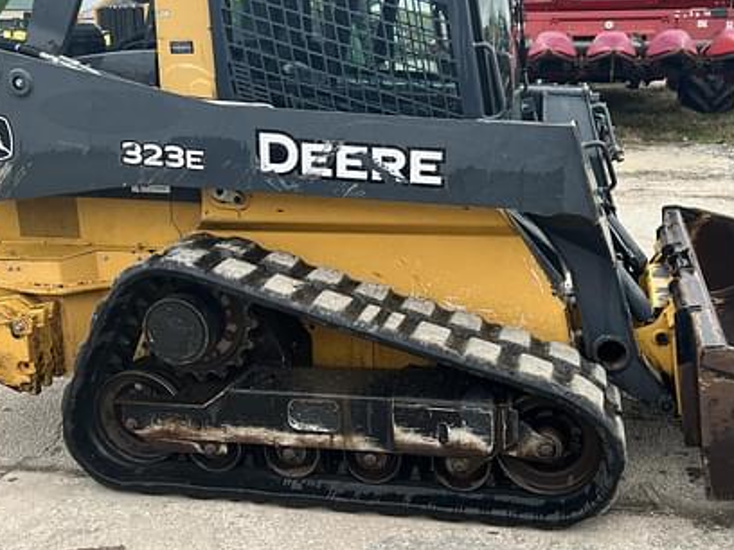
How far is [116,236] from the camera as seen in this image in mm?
3940

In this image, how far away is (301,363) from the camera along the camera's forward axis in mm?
3758

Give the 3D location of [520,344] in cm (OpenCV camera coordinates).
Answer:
(55, 25, 338)

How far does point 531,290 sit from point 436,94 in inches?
32.5

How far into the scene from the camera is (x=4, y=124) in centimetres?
361

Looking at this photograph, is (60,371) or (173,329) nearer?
(173,329)

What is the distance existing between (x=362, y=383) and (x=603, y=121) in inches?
114

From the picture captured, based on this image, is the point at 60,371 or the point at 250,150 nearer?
the point at 250,150

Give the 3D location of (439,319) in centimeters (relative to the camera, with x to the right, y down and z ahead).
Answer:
(27, 16, 346)

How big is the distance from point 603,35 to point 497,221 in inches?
371

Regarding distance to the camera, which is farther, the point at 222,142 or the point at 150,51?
the point at 150,51

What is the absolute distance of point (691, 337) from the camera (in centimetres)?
341

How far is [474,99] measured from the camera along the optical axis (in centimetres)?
355

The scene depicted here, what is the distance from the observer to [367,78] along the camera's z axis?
3.58m

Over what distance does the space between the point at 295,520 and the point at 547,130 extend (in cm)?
167

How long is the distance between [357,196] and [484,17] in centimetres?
91

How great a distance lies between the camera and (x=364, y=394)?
3448 mm

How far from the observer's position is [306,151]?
11.1 ft

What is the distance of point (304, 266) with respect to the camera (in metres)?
3.61

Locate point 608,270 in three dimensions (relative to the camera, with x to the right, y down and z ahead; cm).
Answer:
(94, -2, 366)

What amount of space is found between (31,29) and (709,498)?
321cm
